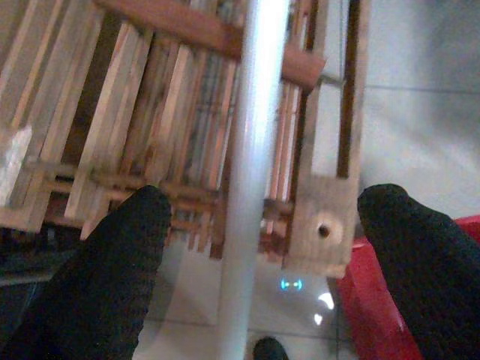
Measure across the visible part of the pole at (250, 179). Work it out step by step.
Physical size ≈ 1.8 cm
Opposite edges: (230, 177), (266, 181)
Size in pixels = √((266 − 230)² + (181 − 177)²) = 36 px
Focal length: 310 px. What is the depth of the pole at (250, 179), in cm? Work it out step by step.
Distance from the camera = focal length × physical size ÷ size in pixels = 310 × 1.8 ÷ 36 = 15.5 cm
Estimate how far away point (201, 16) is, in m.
0.177
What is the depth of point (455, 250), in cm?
6.3
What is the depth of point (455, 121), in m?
0.678
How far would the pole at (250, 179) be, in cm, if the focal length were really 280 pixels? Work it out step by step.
Distance from the camera = focal length × physical size ÷ size in pixels = 280 × 1.8 ÷ 36 = 14.0 cm
